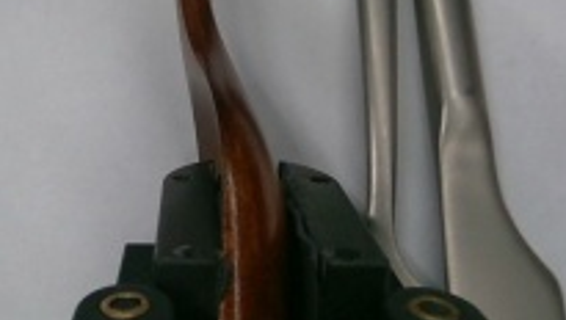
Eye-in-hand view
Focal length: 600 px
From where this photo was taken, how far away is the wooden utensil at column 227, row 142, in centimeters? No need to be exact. 9 centimeters
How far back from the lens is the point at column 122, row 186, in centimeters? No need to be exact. 12 centimeters
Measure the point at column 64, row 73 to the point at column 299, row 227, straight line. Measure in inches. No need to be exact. 3 inches
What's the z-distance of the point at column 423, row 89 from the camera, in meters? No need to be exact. 0.13 meters
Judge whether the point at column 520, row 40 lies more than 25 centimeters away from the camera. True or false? false
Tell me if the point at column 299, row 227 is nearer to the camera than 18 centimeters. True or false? true
